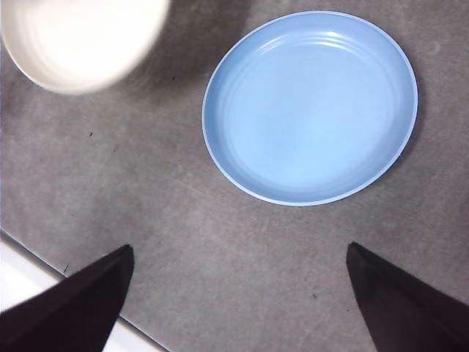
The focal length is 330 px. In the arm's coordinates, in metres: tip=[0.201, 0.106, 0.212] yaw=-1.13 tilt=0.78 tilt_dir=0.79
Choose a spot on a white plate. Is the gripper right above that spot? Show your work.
White plate: pixel (80, 40)
Going straight down, the gripper lands at: (309, 279)
Error right in the image ≈ -0.213 m
Error up in the image ≈ 0.241 m
Image right, in the arm's axes = (cos(yaw), sin(yaw)) = (cos(-1.13), sin(-1.13)) = (0.427, -0.904)
Image up, in the arm's axes = (-sin(yaw), cos(yaw)) = (0.904, 0.427)
Move = error right × image right + error up × image up = -0.213 × (0.427, -0.904) + 0.241 × (0.904, 0.427) = (0.127, 0.295) m
Target = tip + move = (0.201, 0.106) + (0.127, 0.295) = (0.328, 0.401) m
Length of the move = √(0.127² + 0.295²) = 0.321 m
Lined up (within 0.02 m)? 0.321 ≥ 0.02, so no
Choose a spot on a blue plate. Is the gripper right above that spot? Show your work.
Blue plate: pixel (311, 107)
Going straight down, the gripper lands at: (309, 279)
Error right in the image ≈ 0.014 m
Error up in the image ≈ 0.166 m
Image right, in the arm's axes = (cos(yaw), sin(yaw)) = (cos(-1.13), sin(-1.13)) = (0.427, -0.904)
Image up, in the arm's axes = (-sin(yaw), cos(yaw)) = (0.904, 0.427)
Move = error right × image right + error up × image up = 0.014 × (0.427, -0.904) + 0.166 × (0.904, 0.427) = (0.156, 0.058) m
Target = tip + move = (0.201, 0.106) + (0.156, 0.058) = (0.357, 0.164) m
Length of the move = √(0.156² + 0.058²) = 0.166 m
Lined up (within 0.02 m)? 0.166 ≥ 0.02, so no
